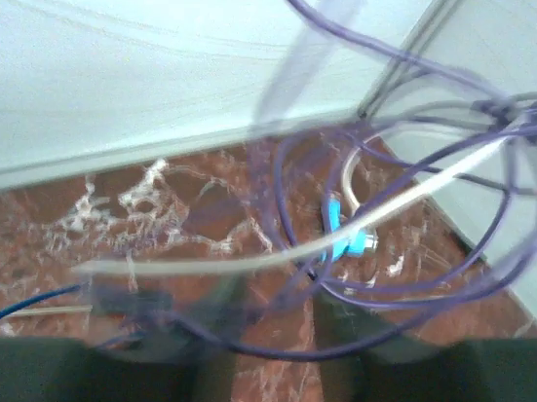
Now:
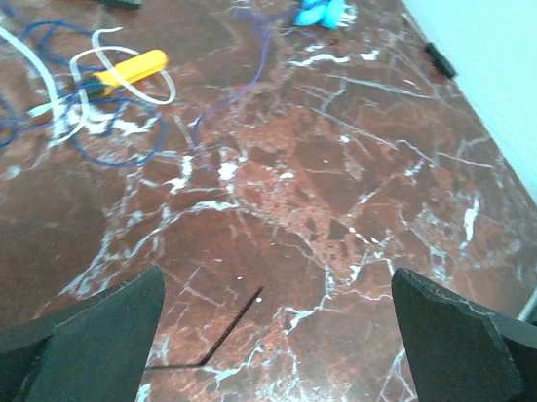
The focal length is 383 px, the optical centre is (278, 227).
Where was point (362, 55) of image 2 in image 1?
[389, 269]
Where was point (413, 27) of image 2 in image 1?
[436, 211]
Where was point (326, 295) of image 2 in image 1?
out of view
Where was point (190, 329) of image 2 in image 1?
out of view
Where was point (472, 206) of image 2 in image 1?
out of view
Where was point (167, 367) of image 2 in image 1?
out of view
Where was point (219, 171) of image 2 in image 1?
out of view
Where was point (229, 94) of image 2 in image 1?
[261, 376]
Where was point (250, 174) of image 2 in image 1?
out of view
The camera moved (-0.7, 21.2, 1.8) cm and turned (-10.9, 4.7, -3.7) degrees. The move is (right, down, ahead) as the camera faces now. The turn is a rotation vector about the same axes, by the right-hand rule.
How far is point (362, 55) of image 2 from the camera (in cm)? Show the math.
Match in image 1: (389, 269)
Lens distortion: small
Without the rotation = (389, 269) rotated by (10.9, -4.7, 3.7) degrees = (355, 202)
Shift in y = 202 - 55 = 147 px
Pixels from centre = 202 - 227 = -25 px
Depth = (focal length * move down - pixels from centre * move ahead) / shift = (383 * 21.2 - (-25) * 1.8) / 147 = (8119.6 - (-45)) / 147 = 8164.6 / 147 = 55.5 cm
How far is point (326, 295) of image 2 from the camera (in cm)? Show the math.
Match in image 1: out of view, so can't triangulate
Depth ~ 36.2 cm
